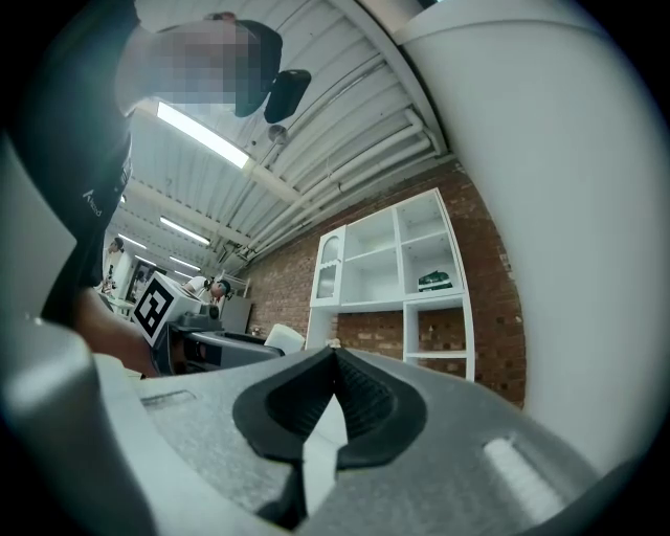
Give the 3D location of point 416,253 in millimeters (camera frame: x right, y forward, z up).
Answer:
(519, 951, 80)

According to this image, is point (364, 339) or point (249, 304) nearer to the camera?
point (364, 339)

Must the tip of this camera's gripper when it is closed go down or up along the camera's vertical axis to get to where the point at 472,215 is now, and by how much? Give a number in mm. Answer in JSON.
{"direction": "up", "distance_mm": 428}

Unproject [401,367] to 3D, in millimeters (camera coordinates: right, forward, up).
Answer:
(37, 75, -56)

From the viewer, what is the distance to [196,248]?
165.61 inches

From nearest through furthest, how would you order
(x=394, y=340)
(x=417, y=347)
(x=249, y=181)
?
1. (x=417, y=347)
2. (x=394, y=340)
3. (x=249, y=181)

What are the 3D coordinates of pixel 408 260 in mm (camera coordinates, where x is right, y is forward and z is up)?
(462, 944, 39)

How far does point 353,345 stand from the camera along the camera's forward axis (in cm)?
119.8

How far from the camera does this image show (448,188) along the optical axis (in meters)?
1.12

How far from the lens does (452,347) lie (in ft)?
2.41

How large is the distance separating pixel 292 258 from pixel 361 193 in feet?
4.74

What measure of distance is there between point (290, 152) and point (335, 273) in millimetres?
1710

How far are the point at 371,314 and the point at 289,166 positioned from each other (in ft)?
6.91

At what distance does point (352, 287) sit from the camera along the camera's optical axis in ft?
3.81

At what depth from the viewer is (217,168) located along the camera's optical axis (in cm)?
189.4

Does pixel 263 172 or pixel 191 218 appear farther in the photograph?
pixel 191 218

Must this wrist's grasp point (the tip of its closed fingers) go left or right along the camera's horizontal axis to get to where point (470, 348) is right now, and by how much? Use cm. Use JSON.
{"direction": "right", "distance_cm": 54.2}

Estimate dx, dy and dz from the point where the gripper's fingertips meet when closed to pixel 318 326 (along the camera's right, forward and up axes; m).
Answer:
(-0.128, 1.122, -0.431)

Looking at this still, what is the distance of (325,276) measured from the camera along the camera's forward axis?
126.0 centimetres

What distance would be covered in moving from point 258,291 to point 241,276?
2.01 m

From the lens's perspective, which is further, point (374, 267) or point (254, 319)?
point (254, 319)

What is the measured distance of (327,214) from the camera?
218.1cm

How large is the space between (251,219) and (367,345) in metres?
3.18

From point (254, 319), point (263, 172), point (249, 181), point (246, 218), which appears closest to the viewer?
point (263, 172)

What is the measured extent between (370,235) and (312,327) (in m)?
0.90

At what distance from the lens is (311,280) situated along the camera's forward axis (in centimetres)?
193.8

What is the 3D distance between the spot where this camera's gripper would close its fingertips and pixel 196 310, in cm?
18.7
